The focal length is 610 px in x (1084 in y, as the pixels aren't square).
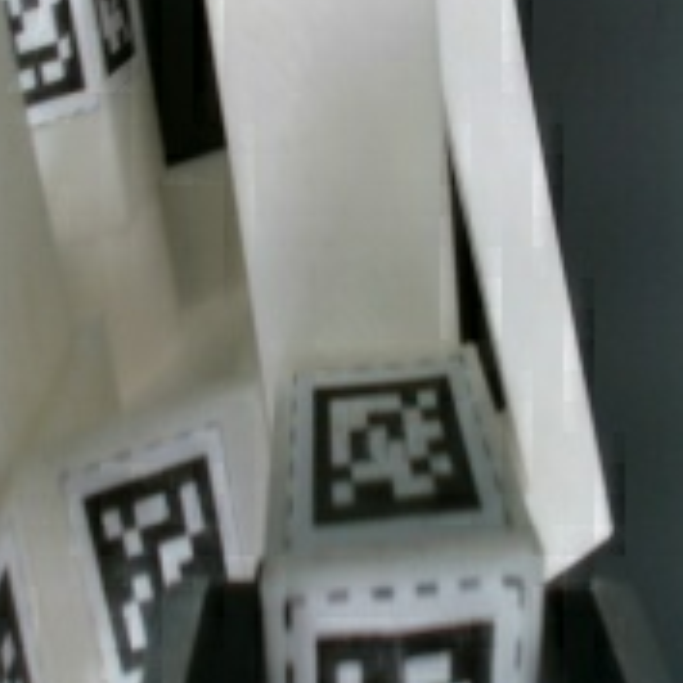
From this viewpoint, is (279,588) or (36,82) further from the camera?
(36,82)

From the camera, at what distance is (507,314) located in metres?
0.163

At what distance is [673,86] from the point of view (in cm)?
18.0

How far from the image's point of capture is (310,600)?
0.063m

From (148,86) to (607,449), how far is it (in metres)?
0.162

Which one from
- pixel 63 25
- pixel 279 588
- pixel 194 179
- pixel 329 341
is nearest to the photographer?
pixel 279 588

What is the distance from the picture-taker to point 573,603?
74 mm

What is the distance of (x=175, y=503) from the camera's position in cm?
10.4

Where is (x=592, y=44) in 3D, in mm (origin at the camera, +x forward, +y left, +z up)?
(177, -74, 49)

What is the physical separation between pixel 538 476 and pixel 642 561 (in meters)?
0.074

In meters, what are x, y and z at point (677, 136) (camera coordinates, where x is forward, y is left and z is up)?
(0.184, -0.102, 0.035)

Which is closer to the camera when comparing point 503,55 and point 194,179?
point 503,55

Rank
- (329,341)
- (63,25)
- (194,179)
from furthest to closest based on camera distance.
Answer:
1. (194,179)
2. (63,25)
3. (329,341)

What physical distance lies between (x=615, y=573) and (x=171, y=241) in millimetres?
167

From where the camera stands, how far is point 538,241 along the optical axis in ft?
0.521

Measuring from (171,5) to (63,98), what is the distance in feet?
0.127

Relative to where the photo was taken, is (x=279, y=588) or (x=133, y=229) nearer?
(x=279, y=588)

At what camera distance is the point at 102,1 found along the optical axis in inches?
5.92

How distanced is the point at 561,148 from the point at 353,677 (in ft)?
0.479

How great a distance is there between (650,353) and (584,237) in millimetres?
34

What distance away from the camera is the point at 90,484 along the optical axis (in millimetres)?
103

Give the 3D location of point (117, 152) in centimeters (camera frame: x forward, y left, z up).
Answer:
(15.1, 5.5, 2.6)

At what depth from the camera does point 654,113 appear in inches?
7.16
